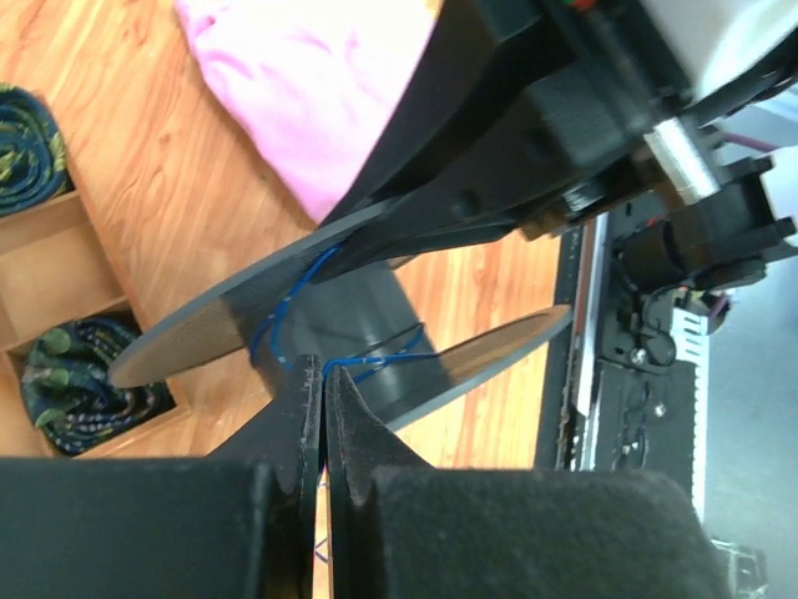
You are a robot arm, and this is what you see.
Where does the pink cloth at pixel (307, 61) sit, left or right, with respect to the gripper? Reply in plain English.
In this image, the pink cloth at pixel (307, 61) sits on the gripper's left.
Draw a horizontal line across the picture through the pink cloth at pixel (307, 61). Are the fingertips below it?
Yes.
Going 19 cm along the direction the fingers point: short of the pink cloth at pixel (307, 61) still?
Yes
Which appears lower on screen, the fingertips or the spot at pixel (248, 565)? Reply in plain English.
The spot at pixel (248, 565) is lower in the picture.
